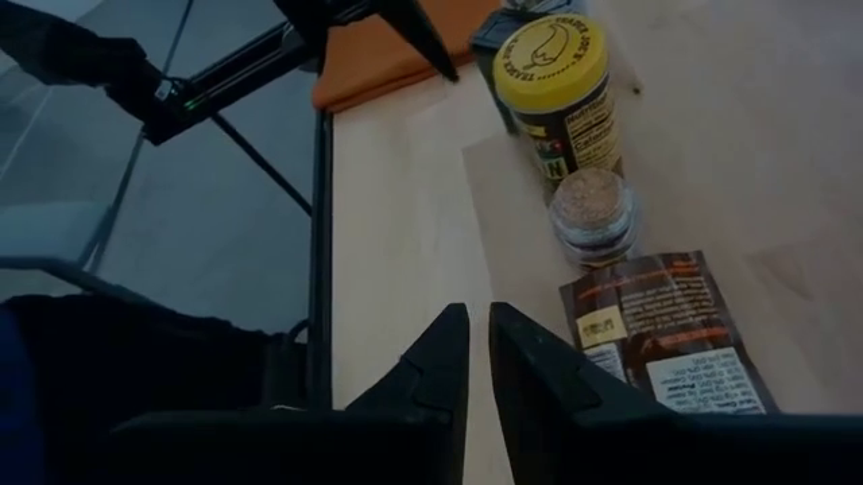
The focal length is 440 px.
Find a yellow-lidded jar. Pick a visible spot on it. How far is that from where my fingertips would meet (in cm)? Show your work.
Where the fingertips would meet: pixel (476, 319), depth ≈ 10.9 cm
Yellow-lidded jar: pixel (553, 55), depth ≈ 18.4 cm
Forward = object depth - fingertip depth = 18.4 - 10.9 = 7.5 cm
Right of the fingertips ≈ 4.0 cm
Down from the fingertips ≈ -9.8 cm
Distance = sqrt(forward^2 + right^2 + down^2) = sqrt(7.5^2 + 4.0^2 + (-9.8)^2) = 13.0 cm
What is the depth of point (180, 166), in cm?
216.8
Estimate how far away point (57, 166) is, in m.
2.894
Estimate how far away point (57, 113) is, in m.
3.471
